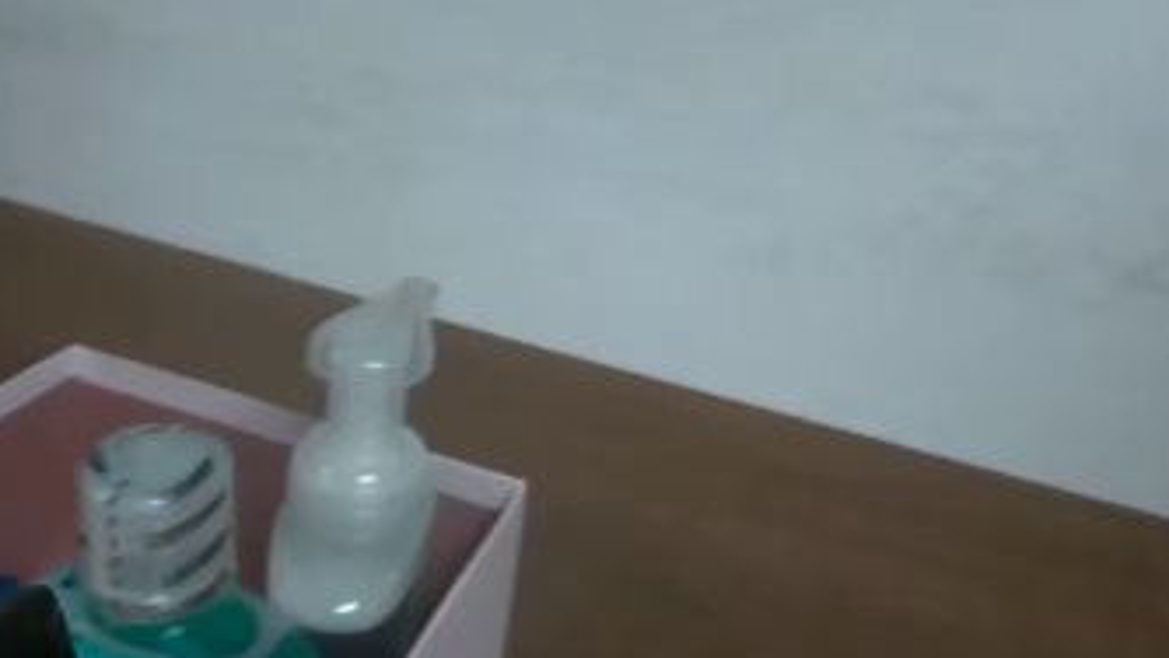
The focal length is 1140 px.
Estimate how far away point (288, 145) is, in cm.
71.2
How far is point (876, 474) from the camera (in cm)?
62.9
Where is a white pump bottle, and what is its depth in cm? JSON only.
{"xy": [348, 530], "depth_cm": 33.2}
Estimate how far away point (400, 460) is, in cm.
34.0
